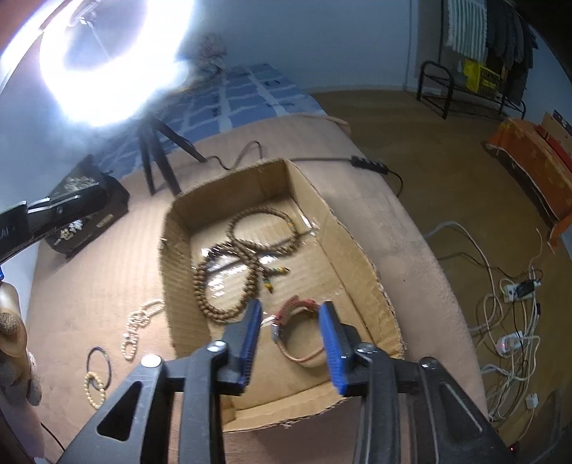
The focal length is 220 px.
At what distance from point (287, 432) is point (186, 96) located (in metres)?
1.20

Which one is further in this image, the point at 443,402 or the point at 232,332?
the point at 232,332

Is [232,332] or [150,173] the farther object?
[150,173]

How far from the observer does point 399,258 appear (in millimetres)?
246

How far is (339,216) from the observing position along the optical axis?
0.949 feet

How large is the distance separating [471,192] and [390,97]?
1.06m

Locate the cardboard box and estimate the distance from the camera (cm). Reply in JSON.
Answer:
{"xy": [351, 250], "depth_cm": 19.4}

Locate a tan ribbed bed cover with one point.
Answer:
(89, 278)

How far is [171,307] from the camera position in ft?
0.60

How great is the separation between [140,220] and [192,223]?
0.525 feet

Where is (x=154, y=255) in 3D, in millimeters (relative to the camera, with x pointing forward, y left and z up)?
(293, 205, -12)

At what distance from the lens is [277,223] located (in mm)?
280

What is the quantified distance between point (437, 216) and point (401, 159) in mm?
337

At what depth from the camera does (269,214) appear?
0.951ft

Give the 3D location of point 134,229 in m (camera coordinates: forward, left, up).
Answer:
(0.333, 0.283, 0.034)

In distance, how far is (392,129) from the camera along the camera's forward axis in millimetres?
982

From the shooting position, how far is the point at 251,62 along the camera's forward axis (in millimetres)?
1067

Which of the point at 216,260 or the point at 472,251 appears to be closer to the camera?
the point at 216,260

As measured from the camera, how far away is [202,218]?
28.6cm
